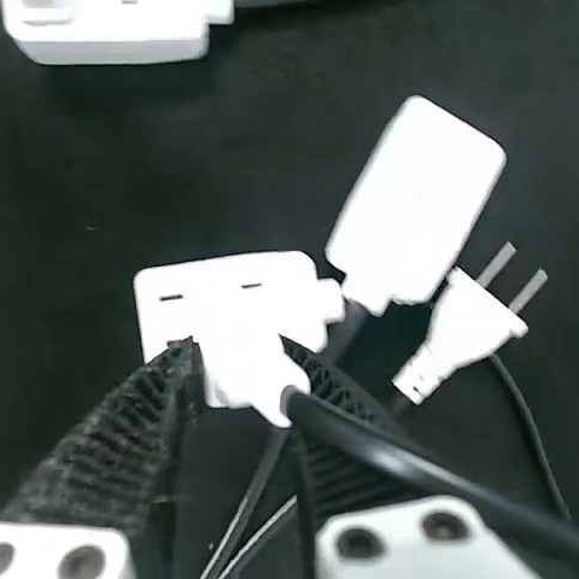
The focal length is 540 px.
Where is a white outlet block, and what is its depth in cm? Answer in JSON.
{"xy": [218, 293], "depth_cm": 13.4}
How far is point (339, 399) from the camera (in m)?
0.11
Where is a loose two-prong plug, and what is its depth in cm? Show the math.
Location: (473, 319)
Opposite edges: (445, 290), (488, 356)
Size in pixels = sqrt((488 - 445)^2 + (356 - 290)^2) = 79 px
Actual size: about 2.2 cm
Distance = focal length * actual size / size in pixels = 540 * 2.2 / 79 = 15.0 cm
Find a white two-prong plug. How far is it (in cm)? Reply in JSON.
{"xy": [244, 360], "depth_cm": 12.2}
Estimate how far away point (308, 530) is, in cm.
8.4
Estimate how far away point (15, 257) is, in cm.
15.3
